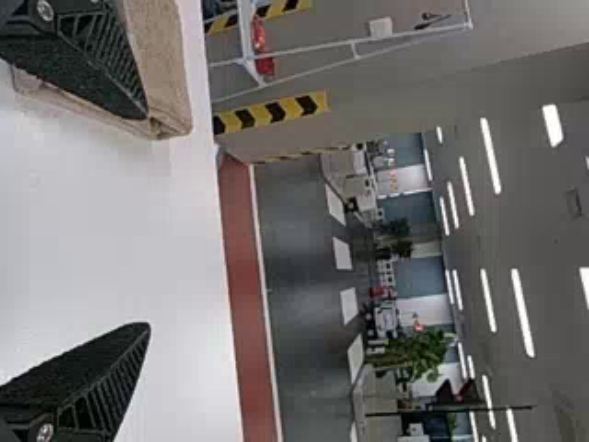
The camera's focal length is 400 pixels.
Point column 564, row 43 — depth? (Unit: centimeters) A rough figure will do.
191 cm

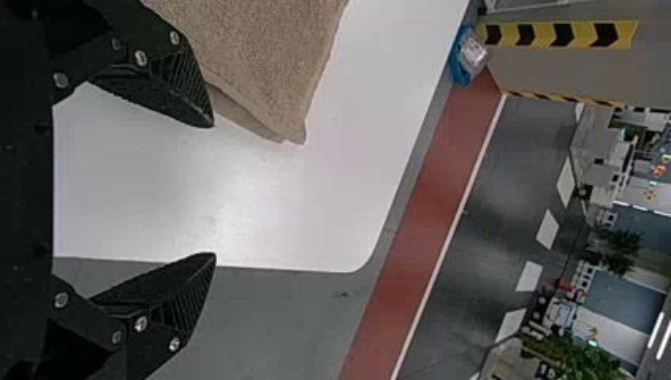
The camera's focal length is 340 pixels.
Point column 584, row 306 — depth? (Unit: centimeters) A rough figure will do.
1191 cm

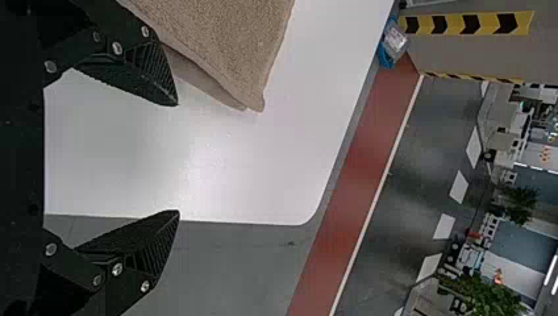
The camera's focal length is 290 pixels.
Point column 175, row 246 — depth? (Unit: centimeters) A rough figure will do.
125 cm

